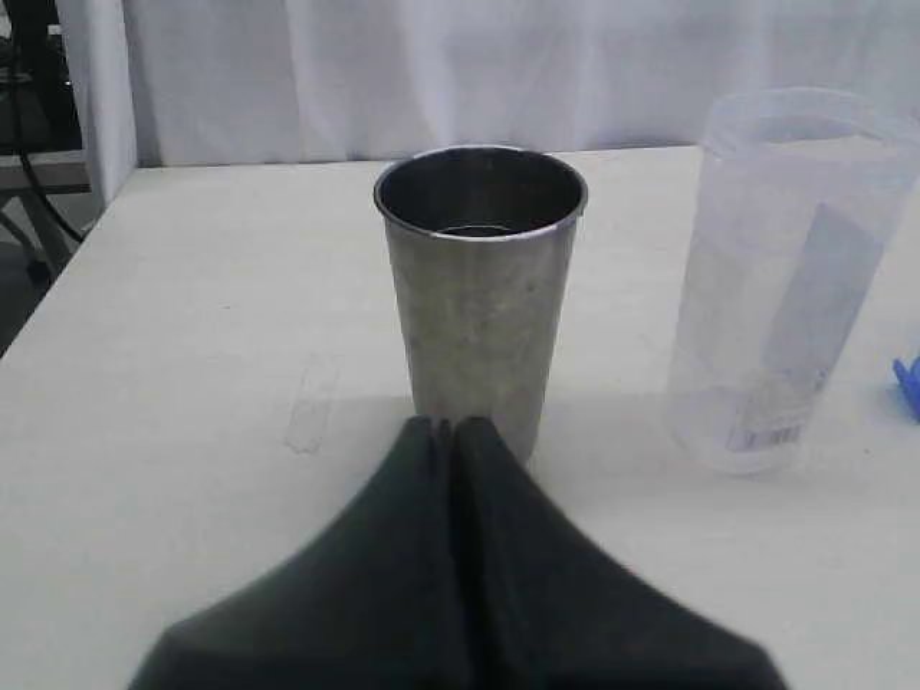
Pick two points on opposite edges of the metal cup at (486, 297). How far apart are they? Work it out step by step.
Real span ≈ 7.4 cm
Edges: (394, 278), (560, 313)
Span in the image = √((560 − 394)² + (313 − 278)²) = 170 px
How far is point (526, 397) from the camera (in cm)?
32.5
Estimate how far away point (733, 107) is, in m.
0.31
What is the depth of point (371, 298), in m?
0.48
